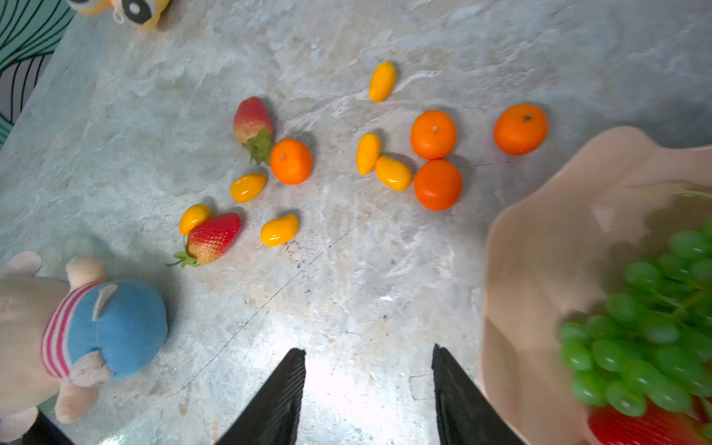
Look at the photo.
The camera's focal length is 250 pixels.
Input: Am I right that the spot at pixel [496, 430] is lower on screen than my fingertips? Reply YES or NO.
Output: YES
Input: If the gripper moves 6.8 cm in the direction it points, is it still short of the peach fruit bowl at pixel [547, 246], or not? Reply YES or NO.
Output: YES
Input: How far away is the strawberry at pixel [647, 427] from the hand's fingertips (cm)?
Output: approximately 19.9 cm
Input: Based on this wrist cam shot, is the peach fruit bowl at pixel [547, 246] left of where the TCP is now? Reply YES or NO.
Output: NO
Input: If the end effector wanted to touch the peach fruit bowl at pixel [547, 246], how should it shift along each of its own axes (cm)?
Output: 15.1 cm right / 2.2 cm down / 11.3 cm forward
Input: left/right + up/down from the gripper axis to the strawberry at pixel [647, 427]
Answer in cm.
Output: 17.6 cm right / 9.0 cm down
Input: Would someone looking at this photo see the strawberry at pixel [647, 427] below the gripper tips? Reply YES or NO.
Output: YES
